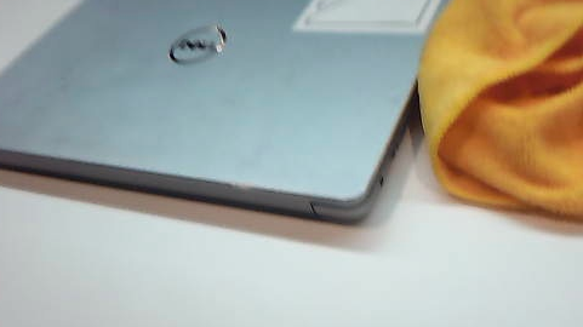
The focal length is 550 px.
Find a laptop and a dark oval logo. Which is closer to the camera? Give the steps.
Laptop: at (252, 85), depth ≈ 33.0 cm
Dark oval logo: at (201, 42), depth ≈ 37.7 cm
Depths: 33.0 < 37.7
Answer: laptop
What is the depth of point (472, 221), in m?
0.25
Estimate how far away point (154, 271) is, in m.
0.28
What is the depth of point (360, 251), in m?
0.26
